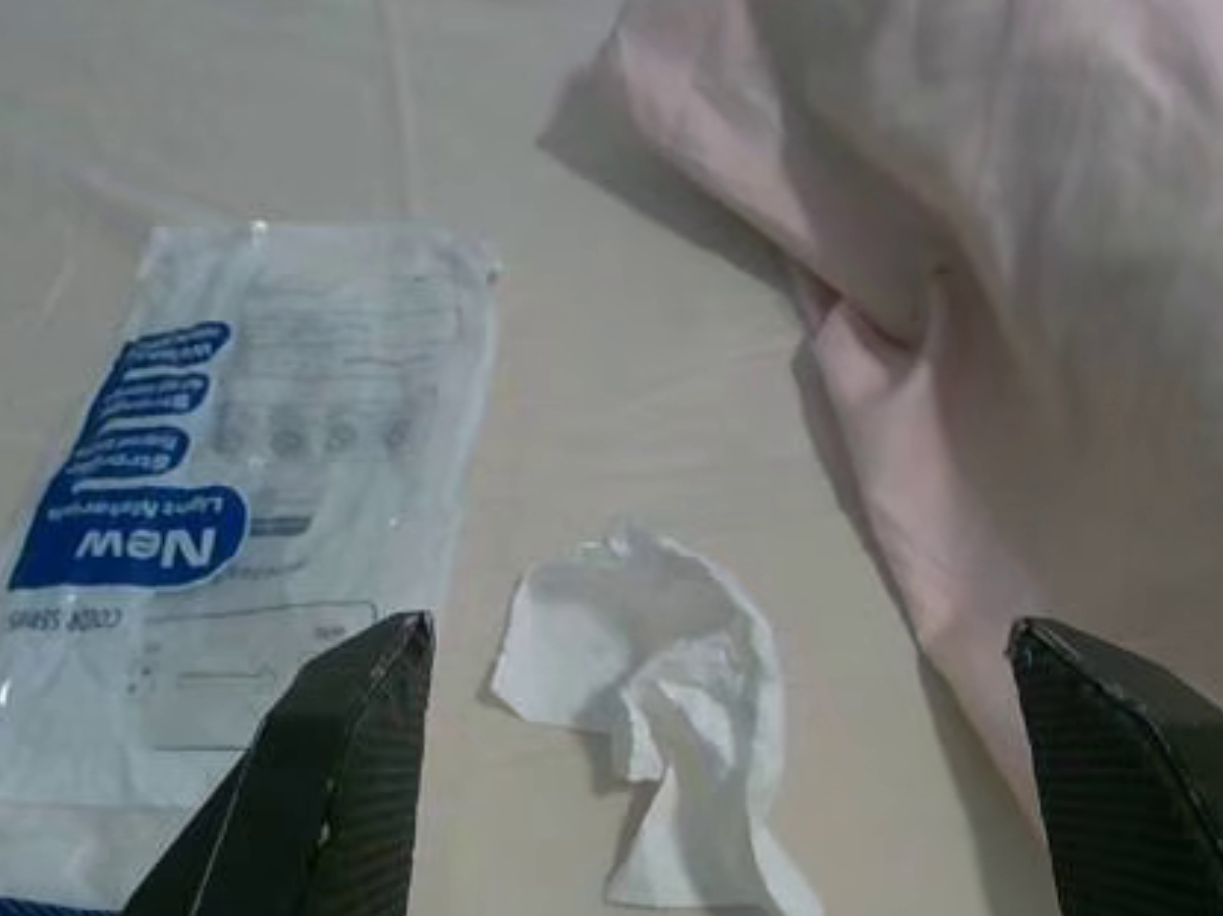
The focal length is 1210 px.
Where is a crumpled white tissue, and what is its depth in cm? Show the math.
Position in the image: (661, 734)
Edges: (608, 537), (674, 908)
Size in pixels = sqrt((674 - 608)^2 + (908 - 537)^2) = 377 px
True size: about 11.2 cm
Depth = focal length * true size / size in pixels = 1210 * 11.2 / 377 = 35.9 cm
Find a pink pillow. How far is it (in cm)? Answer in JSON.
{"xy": [1156, 278], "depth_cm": 33.3}
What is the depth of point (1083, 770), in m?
0.097
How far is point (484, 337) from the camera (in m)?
0.471
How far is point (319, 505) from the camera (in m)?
0.425
